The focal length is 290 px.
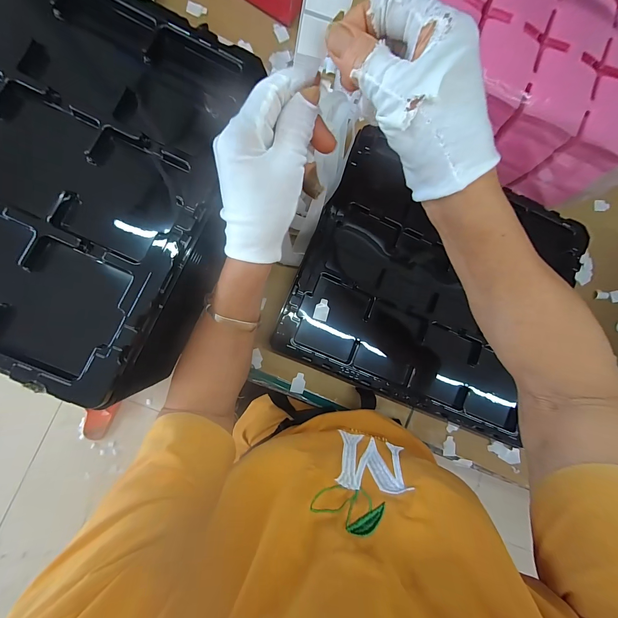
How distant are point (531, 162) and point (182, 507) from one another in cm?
54.3

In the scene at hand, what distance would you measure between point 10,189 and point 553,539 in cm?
56.9

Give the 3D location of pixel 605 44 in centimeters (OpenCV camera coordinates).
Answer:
(34.5, -30.7, 34.2)

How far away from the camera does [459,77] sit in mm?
152

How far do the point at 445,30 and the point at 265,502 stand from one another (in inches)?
12.29

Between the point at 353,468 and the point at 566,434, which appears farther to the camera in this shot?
the point at 353,468

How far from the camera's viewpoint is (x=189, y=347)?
0.973 feet

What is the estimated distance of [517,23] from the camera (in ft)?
1.098

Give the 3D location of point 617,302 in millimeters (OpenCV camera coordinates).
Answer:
(466, -10, 445)

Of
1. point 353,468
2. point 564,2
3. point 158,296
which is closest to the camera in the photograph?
point 158,296

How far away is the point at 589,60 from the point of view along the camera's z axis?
0.344 meters

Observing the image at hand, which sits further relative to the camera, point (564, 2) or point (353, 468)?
point (564, 2)

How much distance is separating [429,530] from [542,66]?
0.491 metres

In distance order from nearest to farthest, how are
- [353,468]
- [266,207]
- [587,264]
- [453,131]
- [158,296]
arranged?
1. [453,131]
2. [266,207]
3. [158,296]
4. [353,468]
5. [587,264]

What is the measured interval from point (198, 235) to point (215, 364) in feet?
0.408

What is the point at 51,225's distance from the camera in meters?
0.235

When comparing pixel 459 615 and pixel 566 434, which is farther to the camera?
pixel 566 434

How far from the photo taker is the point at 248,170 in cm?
19.8

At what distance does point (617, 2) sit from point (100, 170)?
66.6cm

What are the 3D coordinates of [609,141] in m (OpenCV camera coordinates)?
(0.345, -0.193, 0.338)

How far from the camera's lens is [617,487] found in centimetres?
17.8

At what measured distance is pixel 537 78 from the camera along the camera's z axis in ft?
1.105

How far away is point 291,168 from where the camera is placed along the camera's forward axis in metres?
0.205
